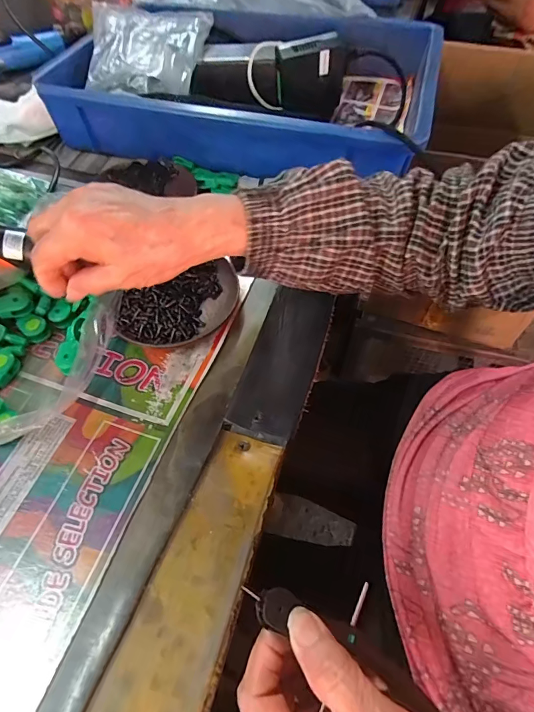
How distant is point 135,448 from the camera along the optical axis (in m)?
0.28

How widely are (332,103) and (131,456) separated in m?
0.52

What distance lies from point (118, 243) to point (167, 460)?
14.5cm

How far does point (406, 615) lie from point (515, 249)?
0.917 ft

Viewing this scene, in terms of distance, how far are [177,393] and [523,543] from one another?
23.2cm

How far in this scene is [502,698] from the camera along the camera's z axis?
0.22 metres

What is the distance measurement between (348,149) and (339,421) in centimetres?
29.5

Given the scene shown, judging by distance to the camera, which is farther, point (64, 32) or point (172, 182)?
point (64, 32)

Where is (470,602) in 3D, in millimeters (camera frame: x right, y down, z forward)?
(129, 158, 264)

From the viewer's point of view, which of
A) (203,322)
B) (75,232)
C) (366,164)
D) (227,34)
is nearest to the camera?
(75,232)

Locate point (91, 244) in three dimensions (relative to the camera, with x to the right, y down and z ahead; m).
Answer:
(-0.110, -0.069, 0.244)

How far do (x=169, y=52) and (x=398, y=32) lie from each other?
0.30m

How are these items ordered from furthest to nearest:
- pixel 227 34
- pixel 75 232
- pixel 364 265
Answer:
pixel 227 34
pixel 364 265
pixel 75 232

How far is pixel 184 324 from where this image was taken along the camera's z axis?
12.52 inches

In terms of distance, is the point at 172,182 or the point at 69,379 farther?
the point at 172,182

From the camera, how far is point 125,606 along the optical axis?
0.23 meters

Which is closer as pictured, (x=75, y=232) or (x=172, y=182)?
(x=75, y=232)

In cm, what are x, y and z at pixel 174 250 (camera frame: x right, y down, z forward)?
(-6.1, -6.8, 25.7)

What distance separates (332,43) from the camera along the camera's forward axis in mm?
476

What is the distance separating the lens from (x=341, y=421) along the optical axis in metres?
0.49

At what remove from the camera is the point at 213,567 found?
0.24 m

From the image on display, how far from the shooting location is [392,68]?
53.7 centimetres

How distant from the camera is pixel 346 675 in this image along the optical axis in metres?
0.18
